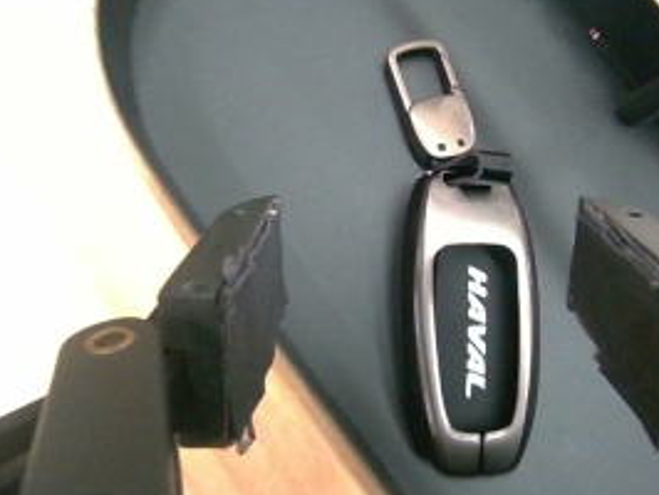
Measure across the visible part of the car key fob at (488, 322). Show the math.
True size ≈ 3.8 cm
Edge pixels: (405, 322), (536, 322)
Size in pixels = 536 - 405 = 131 px
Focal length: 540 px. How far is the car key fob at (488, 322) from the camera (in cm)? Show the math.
Depth = focal length * true size / size in pixels = 540 * 3.8 / 131 = 15.7 cm
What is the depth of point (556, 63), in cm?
19.3
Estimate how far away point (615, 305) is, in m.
0.09
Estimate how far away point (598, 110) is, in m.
0.19
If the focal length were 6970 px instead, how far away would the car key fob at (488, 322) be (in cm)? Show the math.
Depth = focal length * true size / size in pixels = 6970 * 3.8 / 131 = 202.2 cm
